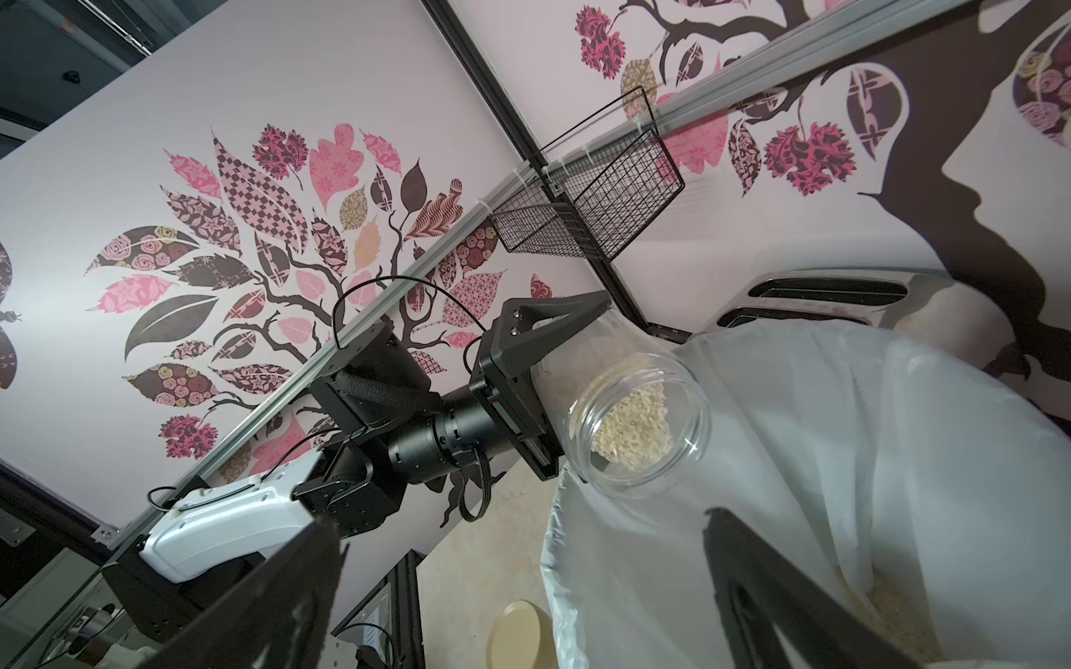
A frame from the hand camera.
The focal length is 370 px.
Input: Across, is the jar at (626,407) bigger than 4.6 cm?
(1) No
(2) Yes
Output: 2
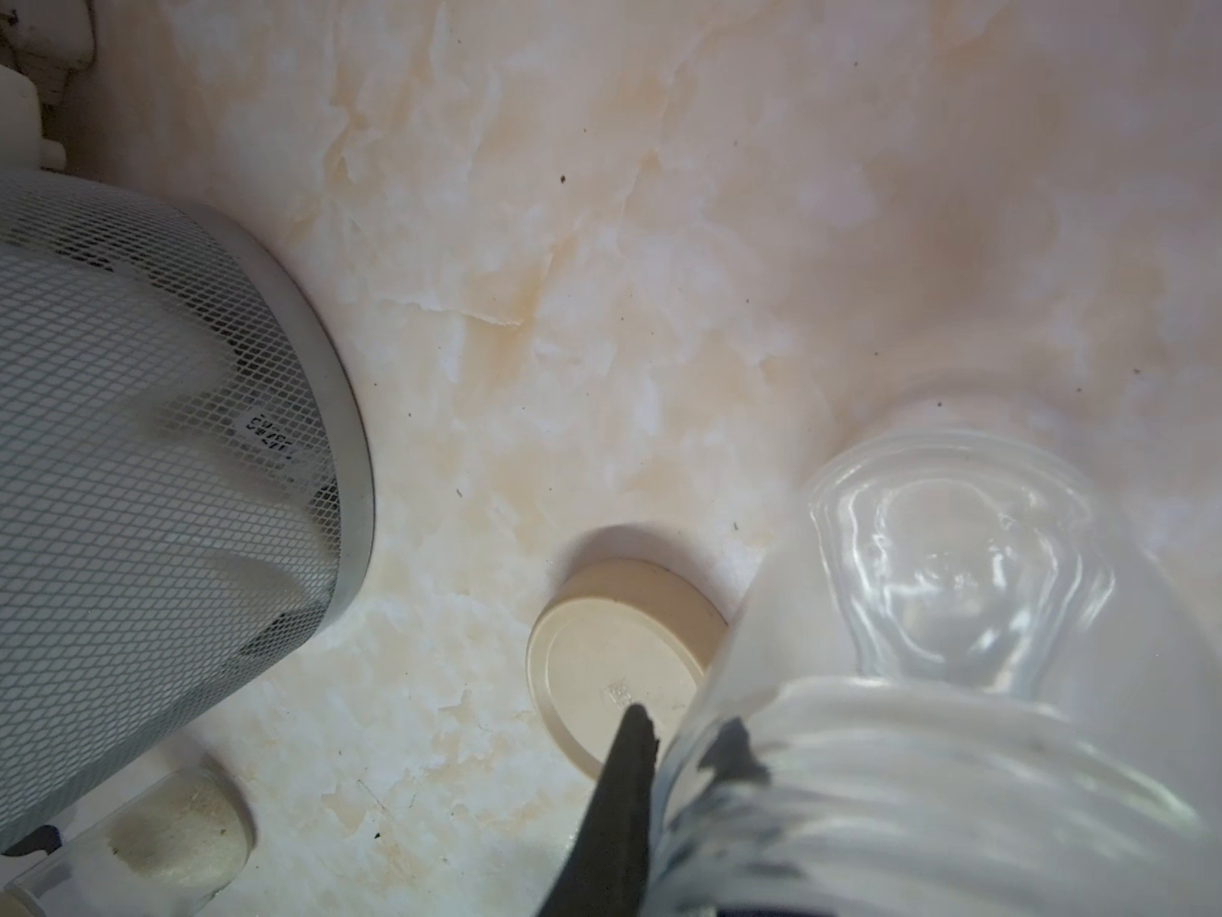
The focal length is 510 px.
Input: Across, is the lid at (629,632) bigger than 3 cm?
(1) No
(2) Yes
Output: 2
